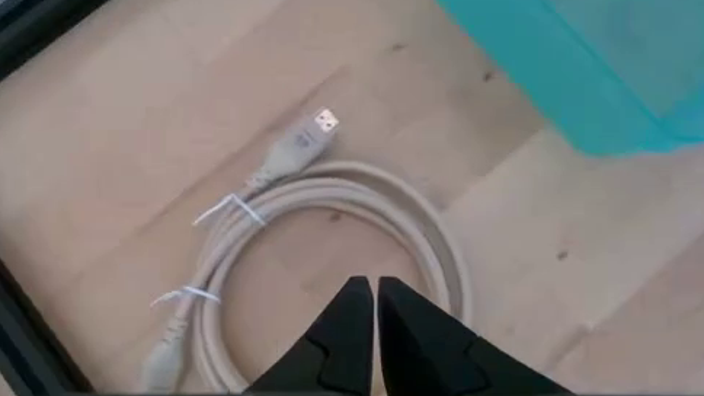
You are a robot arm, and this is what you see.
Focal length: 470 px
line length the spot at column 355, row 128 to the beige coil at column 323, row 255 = 69 millimeters
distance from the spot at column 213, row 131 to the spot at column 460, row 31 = 144 millimeters
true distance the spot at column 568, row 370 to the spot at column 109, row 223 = 245 millimeters
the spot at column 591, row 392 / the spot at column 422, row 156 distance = 144 millimeters
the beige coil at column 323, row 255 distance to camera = 240 millimeters
